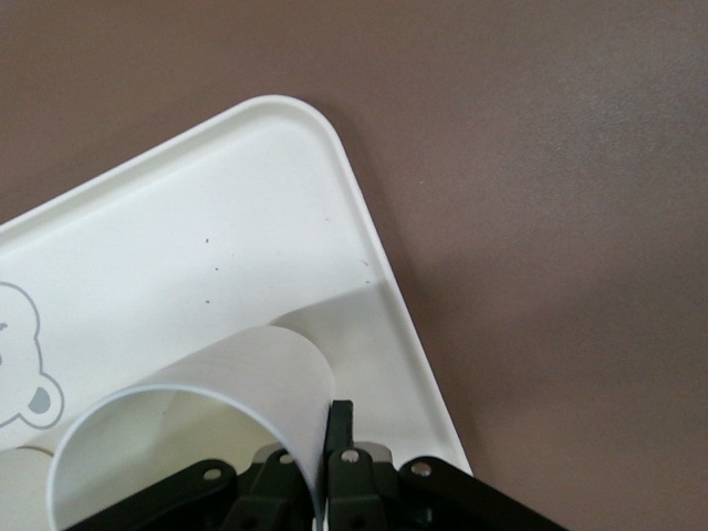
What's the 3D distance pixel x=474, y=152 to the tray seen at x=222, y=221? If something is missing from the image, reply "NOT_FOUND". 12.0 centimetres
